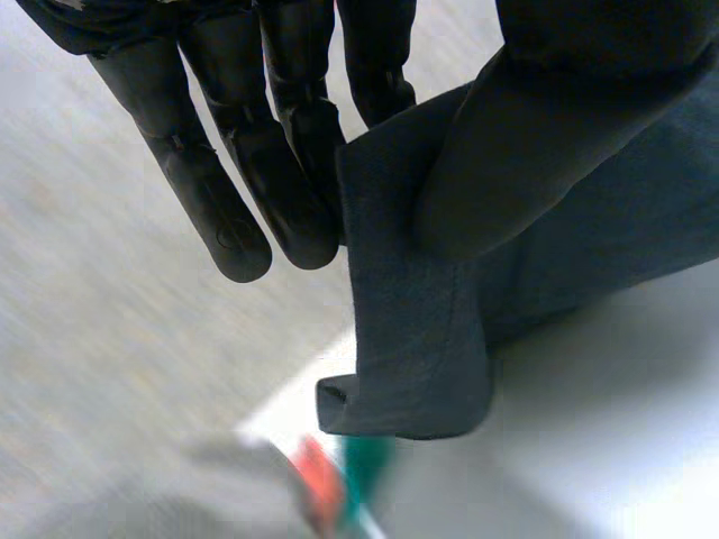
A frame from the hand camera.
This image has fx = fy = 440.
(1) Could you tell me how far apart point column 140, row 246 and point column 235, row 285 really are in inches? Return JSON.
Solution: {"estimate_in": 5.2}
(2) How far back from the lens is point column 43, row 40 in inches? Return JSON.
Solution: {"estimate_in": 21.4}
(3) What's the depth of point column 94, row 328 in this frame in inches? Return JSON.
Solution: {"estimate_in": 22.2}
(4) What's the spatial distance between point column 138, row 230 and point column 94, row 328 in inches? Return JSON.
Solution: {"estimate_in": 5.4}
